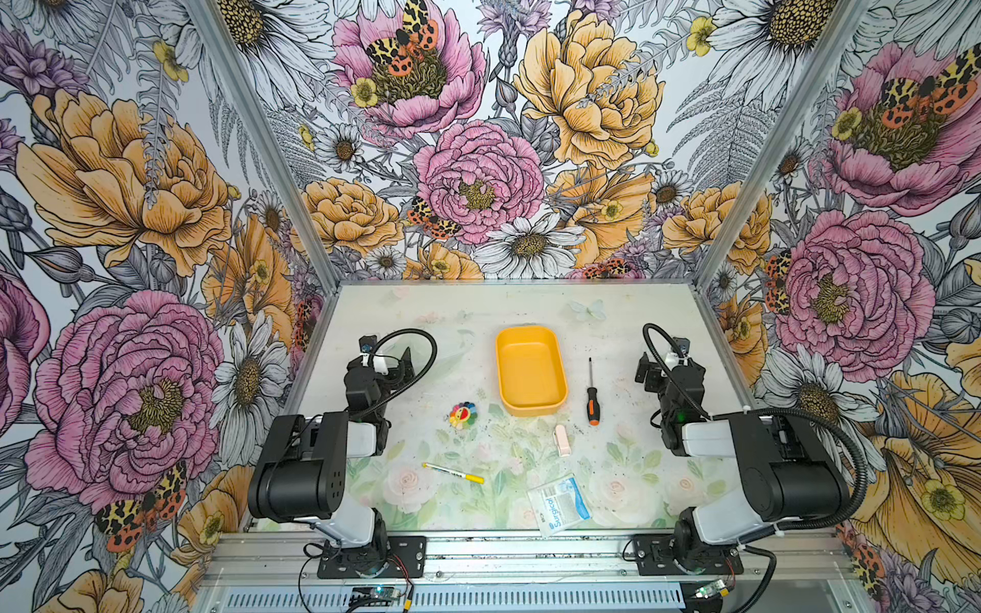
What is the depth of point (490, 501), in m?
0.824
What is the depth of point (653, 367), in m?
0.859
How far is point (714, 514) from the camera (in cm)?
61.4
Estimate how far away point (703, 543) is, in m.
0.642
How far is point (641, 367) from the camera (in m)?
0.882
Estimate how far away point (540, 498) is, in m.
0.819
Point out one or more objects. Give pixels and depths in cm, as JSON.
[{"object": "colourful round toy", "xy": [463, 416], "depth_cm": 93.0}, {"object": "clear blue plastic packet", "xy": [558, 504], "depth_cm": 81.2}, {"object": "pink small tube", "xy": [562, 440], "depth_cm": 88.1}]
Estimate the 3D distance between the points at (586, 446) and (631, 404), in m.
0.165
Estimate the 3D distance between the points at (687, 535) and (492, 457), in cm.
41.0
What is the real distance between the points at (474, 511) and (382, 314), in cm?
61.8
